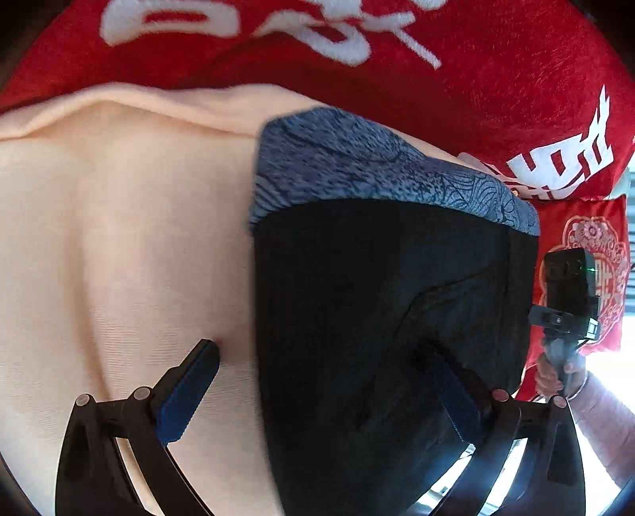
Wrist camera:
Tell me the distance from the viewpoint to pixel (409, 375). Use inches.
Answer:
roughly 4.5 in
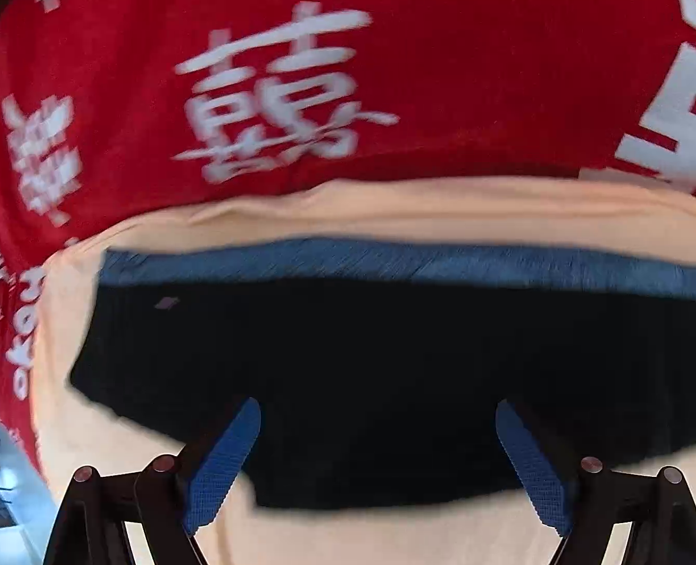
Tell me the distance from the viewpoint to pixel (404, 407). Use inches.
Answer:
roughly 7.8 in
